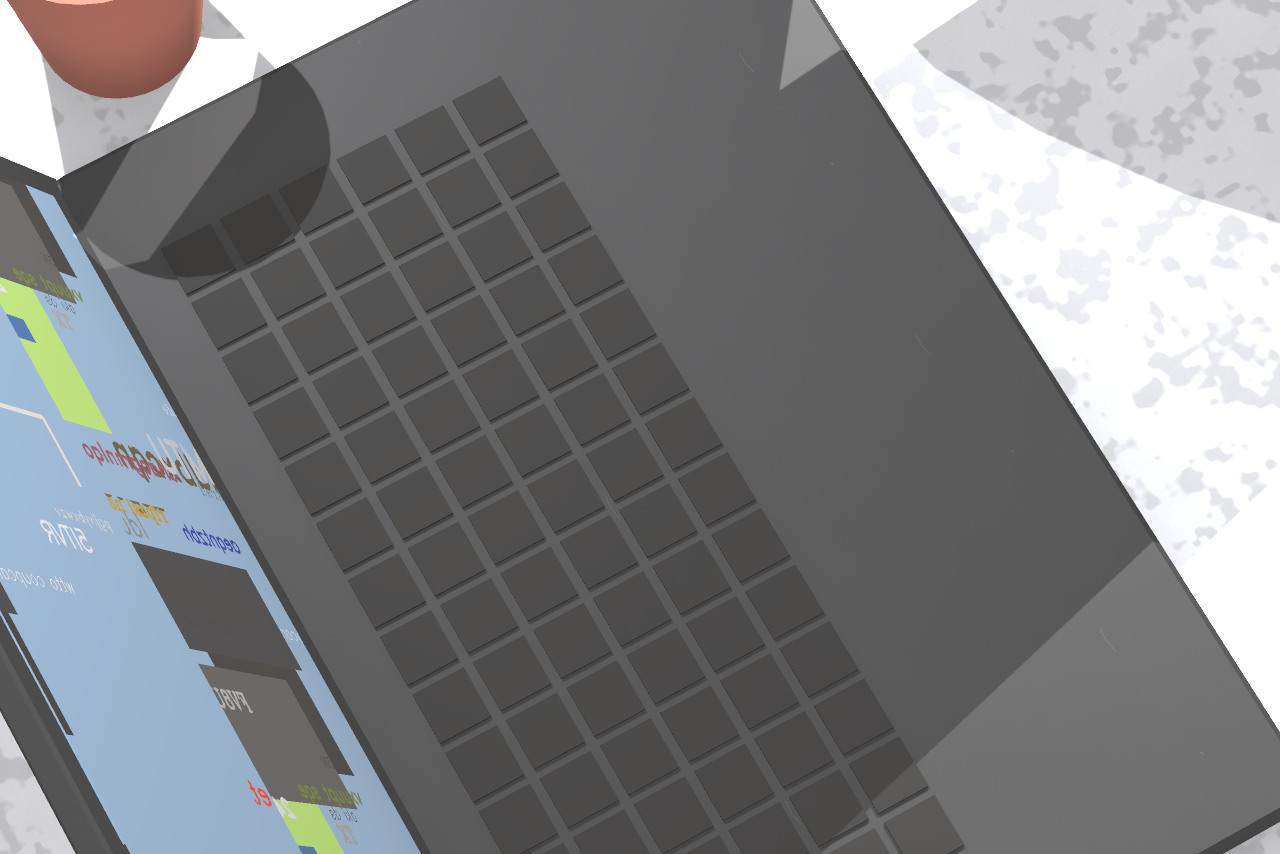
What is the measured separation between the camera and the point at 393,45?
1.229m

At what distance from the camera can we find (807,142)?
121.9 centimetres

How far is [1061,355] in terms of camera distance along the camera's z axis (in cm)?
121.0

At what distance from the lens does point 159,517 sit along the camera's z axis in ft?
3.667

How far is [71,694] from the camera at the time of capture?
989 millimetres

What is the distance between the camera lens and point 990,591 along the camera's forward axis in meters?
1.174

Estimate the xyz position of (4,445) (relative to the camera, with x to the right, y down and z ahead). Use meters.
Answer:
(-0.158, 0.005, 1.049)

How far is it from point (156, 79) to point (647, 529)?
0.656ft

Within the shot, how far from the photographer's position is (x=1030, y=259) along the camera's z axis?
48.04 inches

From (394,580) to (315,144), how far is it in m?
0.135

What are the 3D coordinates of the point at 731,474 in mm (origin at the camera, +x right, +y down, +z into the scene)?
(26, 13, 1184)

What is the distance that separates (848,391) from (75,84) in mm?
245

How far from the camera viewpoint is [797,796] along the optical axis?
1.152 m

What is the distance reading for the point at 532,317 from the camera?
1.200 meters

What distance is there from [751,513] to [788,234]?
86mm

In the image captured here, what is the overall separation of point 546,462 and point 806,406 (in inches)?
2.97

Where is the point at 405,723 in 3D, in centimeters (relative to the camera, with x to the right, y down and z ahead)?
(-6.5, 8.2, 116.0)

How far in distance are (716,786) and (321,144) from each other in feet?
0.730

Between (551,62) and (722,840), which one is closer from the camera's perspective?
(722,840)
